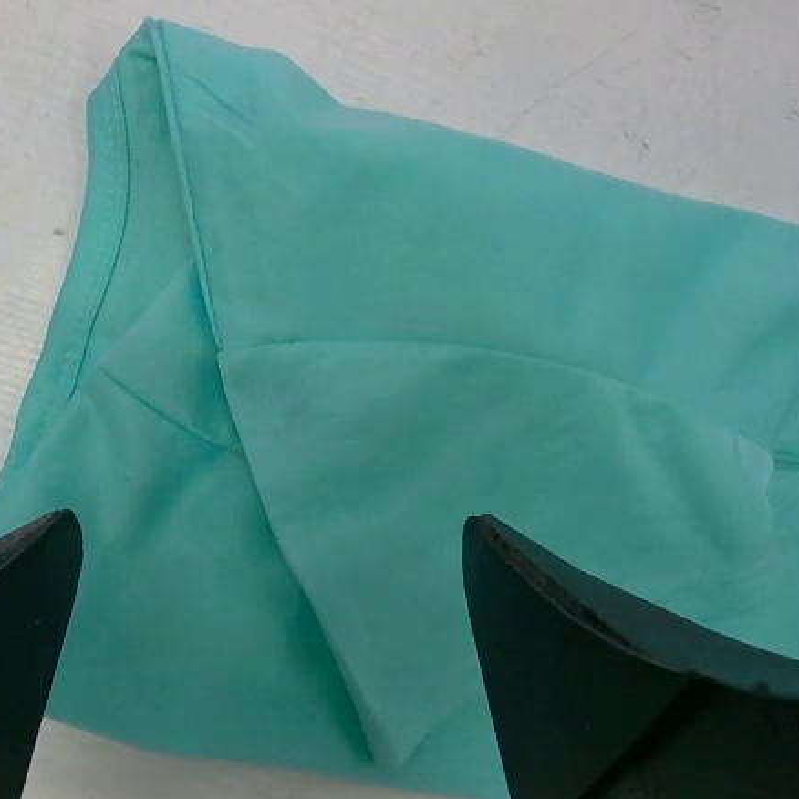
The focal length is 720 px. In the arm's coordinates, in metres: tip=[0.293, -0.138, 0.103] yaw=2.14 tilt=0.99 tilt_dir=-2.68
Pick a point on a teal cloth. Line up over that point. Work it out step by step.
Teal cloth: pixel (347, 329)
Spot straight below the gripper: (244, 524)
Error right in the picture ~ 0.032 m
Error up in the picture ~ 0.063 m
Picture right, in the arm's axes = (cos(yaw), sin(yaw)) = (cos(2.14), sin(2.14)) = (-0.539, 0.842)
Picture up, in the arm's axes = (-sin(yaw), cos(yaw)) = (-0.842, -0.539)
Move = error right * picture right + error up * picture up = 0.032 * (-0.539, 0.842) + 0.063 * (-0.842, -0.539) = (-0.070, -0.007) m
New position = tip + move = (0.293, -0.138) + (-0.070, -0.007) = (0.223, -0.145) m
Length of the move = sqrt((-0.070)**2 + (-0.007)**2) = 0.070 m
Lined up before the move (within 0.02 m)? 0.070 >= 0.02, so no
